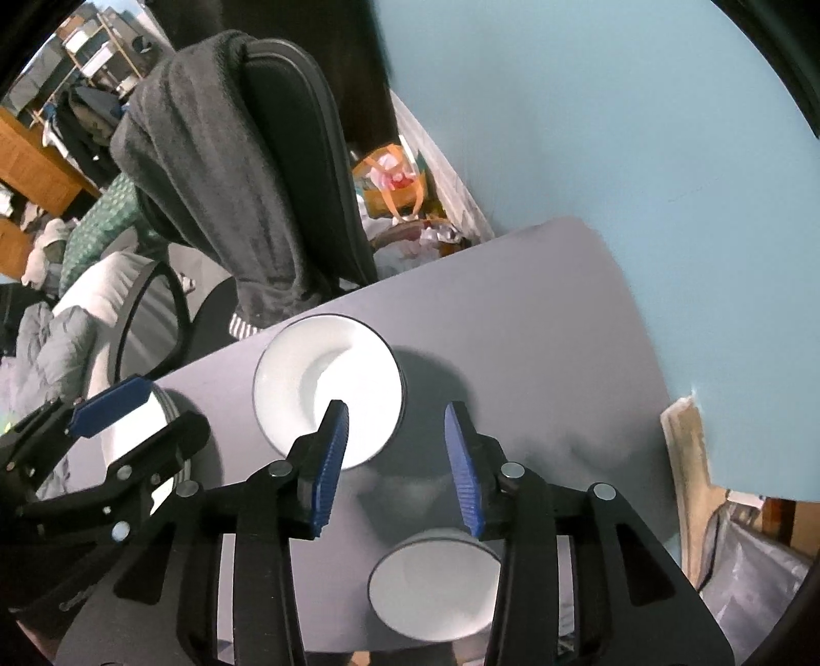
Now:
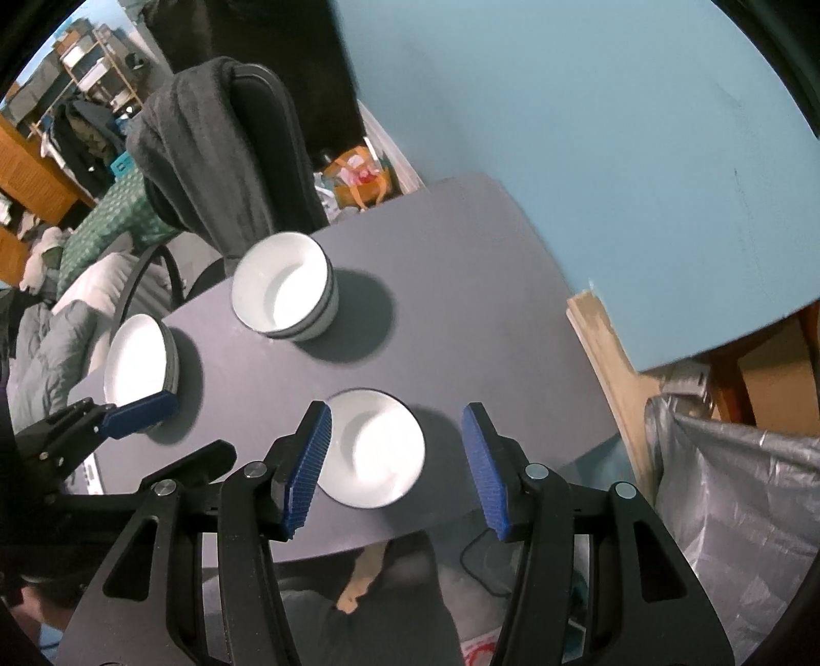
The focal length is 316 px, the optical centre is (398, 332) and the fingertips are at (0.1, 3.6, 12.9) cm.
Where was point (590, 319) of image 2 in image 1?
[686, 435]
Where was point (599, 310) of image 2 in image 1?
[696, 424]
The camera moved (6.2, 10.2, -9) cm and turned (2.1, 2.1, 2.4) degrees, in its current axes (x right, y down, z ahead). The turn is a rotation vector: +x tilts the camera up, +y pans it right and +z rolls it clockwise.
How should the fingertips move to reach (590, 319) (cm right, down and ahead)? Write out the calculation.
In image 1: (686, 435)
Lens distortion: too large to triangulate
Depth: about 28.2 cm
Right of the camera: about 19.9 cm
Down from the camera: about -1.3 cm
From the fingertips = (right, down, depth) - fingertips = (19.9, -1.3, 28.2) - (0.1, 3.6, 12.9) = (19.8, -4.9, 15.3) cm
Is that point where the fingertips would close? no
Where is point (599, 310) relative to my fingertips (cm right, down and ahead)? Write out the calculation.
In image 1: (696, 424)
Lens distortion: too large to triangulate
Depth: about 28.1 cm
Right of the camera: about 21.0 cm
Down from the camera: about -2.3 cm
From the fingertips = (right, down, depth) - fingertips = (21.0, -2.3, 28.1) - (0.1, 3.6, 12.9) = (20.9, -5.9, 15.2) cm
Is that point where the fingertips would close? no
